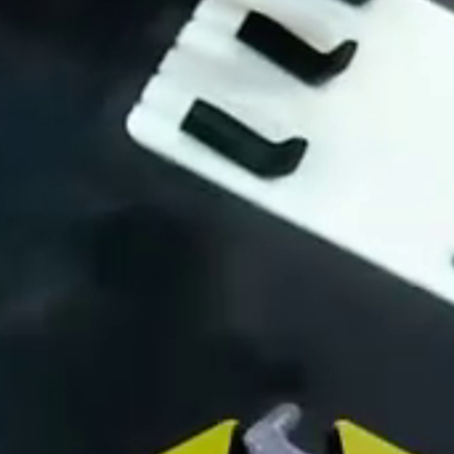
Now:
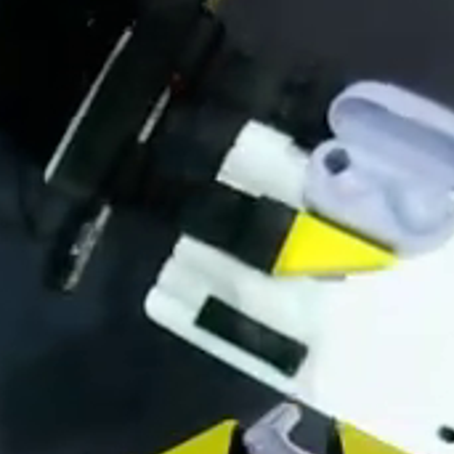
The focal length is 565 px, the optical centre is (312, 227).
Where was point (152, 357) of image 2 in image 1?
[134, 188]
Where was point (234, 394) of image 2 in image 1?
[222, 219]
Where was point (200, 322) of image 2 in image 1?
[185, 128]
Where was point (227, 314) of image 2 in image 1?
[214, 118]
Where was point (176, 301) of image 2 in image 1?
[161, 116]
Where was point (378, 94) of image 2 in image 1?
out of view
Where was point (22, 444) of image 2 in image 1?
out of view
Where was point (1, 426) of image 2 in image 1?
out of view
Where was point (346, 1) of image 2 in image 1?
out of view
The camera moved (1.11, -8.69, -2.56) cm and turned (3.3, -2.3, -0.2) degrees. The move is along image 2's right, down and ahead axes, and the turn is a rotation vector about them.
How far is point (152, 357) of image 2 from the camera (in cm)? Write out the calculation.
In image 1: (134, 188)
Lens distortion: too large to triangulate
Depth ≈ 32.3 cm
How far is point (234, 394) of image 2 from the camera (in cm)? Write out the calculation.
In image 1: (222, 219)
Lens distortion: too large to triangulate
Depth ≈ 31.9 cm
